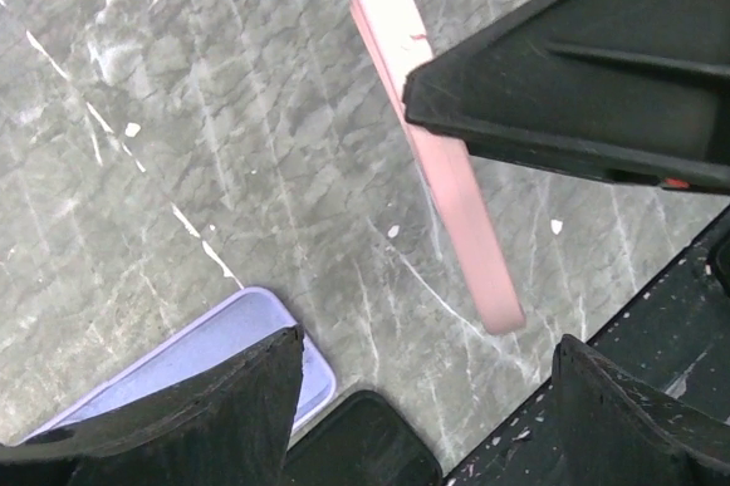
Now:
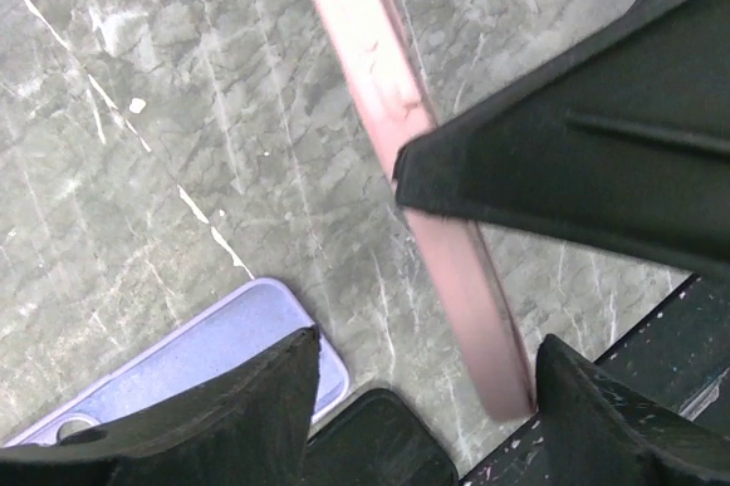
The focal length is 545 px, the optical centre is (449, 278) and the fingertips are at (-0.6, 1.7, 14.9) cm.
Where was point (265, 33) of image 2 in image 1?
[251, 62]
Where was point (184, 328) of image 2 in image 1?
[177, 336]
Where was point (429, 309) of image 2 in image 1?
[409, 314]
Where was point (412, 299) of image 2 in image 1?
[394, 305]
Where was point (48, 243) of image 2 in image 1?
[47, 258]
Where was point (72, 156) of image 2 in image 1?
[70, 177]
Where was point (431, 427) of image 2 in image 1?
[415, 427]
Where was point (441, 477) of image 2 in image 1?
[426, 475]
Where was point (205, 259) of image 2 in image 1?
[197, 271]
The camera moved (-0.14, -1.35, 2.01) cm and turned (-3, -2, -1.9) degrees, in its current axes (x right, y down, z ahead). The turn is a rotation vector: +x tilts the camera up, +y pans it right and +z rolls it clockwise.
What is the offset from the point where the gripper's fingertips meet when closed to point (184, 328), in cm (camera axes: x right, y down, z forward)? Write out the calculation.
In image 1: (177, 336)
Lens distortion: small
Without the rotation = (177, 336) rotated by (3, 2, 1.9) degrees = (200, 298)
Parallax in y = 298 - 328 = -30 px
Pixels from centre = 298 - 278 = 20 px
Depth = (focal length * move down - pixels from centre * move ahead) / parallax = (545 * (-1.35) - 20 * 2.01) / (-30) = (-735.75 - 40.2) / (-30) = -775.95 / (-30) = 25.9 cm
Right of the camera = (x - centre x) * depth / focal length = (184 - 449) * 25.9 / 545 = -12.6 cm
Down from the camera = (y - centre y) * depth / focal length = (328 - 278) * 25.9 / 545 = 2.4 cm
From the fingertips = (right, down, depth) - fingertips = (-12.6, 2.4, 25.9) - (-0.6, 1.7, 14.9) = (-12.0, 0.7, 11.0) cm
Between the fingers? no
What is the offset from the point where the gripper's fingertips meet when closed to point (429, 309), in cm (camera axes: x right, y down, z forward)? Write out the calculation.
In image 1: (409, 314)
Lens distortion: small
Without the rotation = (409, 314) rotated by (3, 2, 1.9) degrees = (427, 284)
Parallax in y = 284 - 309 = -25 px
Pixels from centre = 284 - 278 = 6 px
Depth = (focal length * move down - pixels from centre * move ahead) / parallax = (545 * (-1.35) - 6 * 2.01) / (-25) = (-735.75 - 12.06) / (-25) = -747.81 / (-25) = 29.9 cm
Right of the camera = (x - centre x) * depth / focal length = (429 - 449) * 29.9 / 545 = -1.1 cm
Down from the camera = (y - centre y) * depth / focal length = (309 - 278) * 29.9 / 545 = 1.7 cm
From the fingertips = (right, down, depth) - fingertips = (-1.1, 1.7, 29.9) - (-0.6, 1.7, 14.9) = (-0.5, 0.0, 15.0) cm
Between the fingers? no
